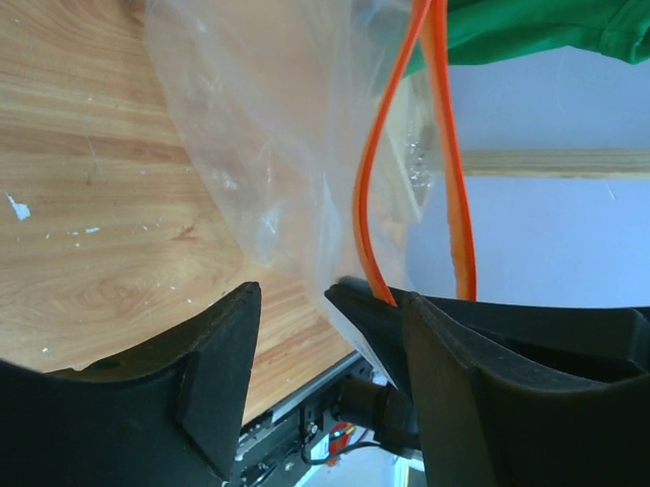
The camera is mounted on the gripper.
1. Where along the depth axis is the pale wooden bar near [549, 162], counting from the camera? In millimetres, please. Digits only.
601
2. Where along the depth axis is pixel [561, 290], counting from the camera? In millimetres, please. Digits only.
680
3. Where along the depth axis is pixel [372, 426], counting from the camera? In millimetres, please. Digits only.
528
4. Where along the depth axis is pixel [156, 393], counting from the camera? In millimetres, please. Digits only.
65
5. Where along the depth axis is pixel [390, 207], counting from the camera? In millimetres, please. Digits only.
652
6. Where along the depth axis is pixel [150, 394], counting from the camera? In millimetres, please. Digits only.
63
